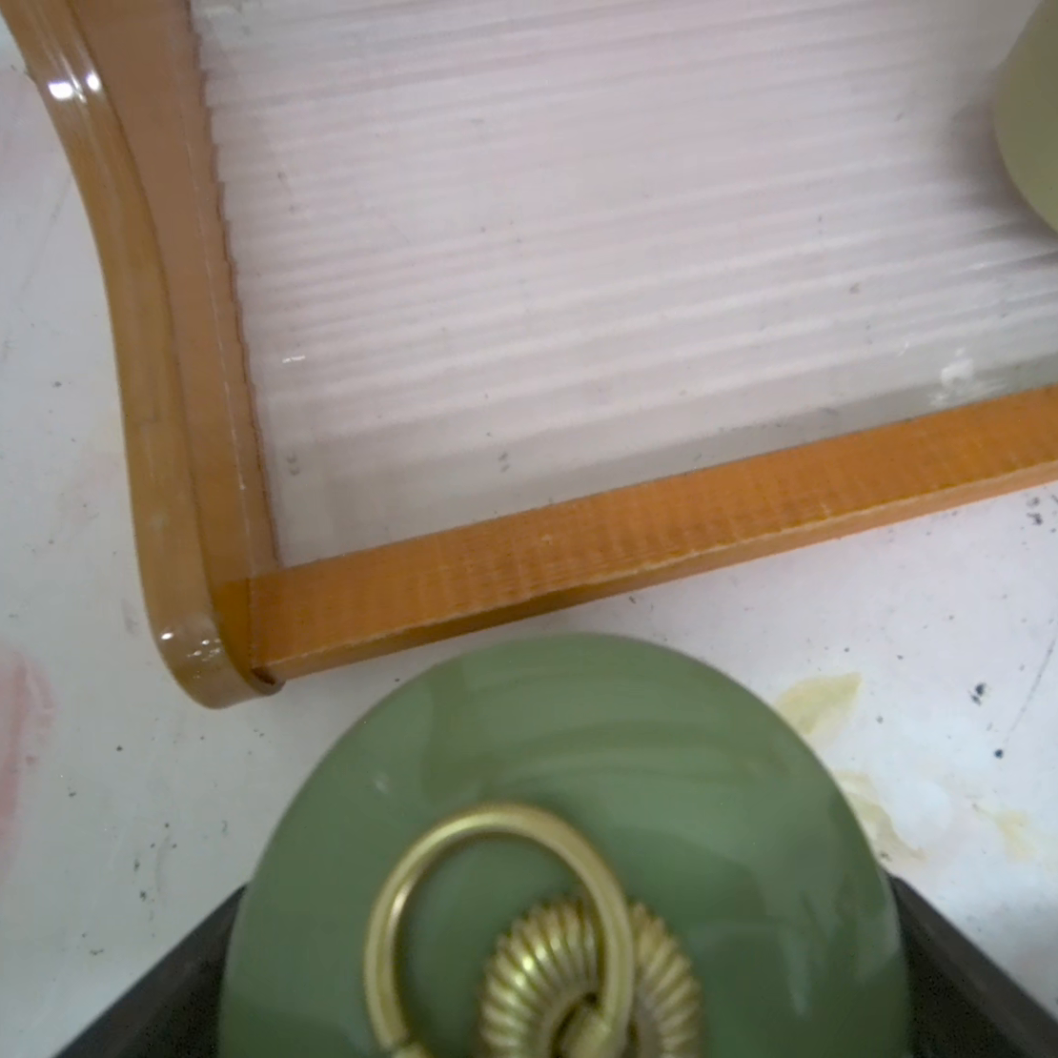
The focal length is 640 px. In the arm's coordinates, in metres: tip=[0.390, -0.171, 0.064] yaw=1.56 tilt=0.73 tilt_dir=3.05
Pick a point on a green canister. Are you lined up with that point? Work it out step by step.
Green canister: at (561, 841)
Spot straight below the gripper: (571, 919)
Error right in the picture ≈ -0.003 m
Error up in the picture ≈ 0.016 m
Picture right, in the arm's axes = (cos(yaw), sin(yaw)) = (cos(1.56), sin(1.56)) = (0.011, 1.000)
Picture up, in the arm's axes = (-sin(yaw), cos(yaw)) = (-1.000, 0.011)
Move = error right × picture right + error up × picture up = -0.003 × (0.011, 1.000) + 0.016 × (-1.000, 0.011) = (-0.016, -0.003) m
New position = tip + move = (0.390, -0.171) + (-0.016, -0.003) = (0.374, -0.174) m
Length of the move = √((-0.016)² + (-0.003)²) = 0.016 m
Lined up (within 0.02 m)? 0.016 < 0.02, so yes
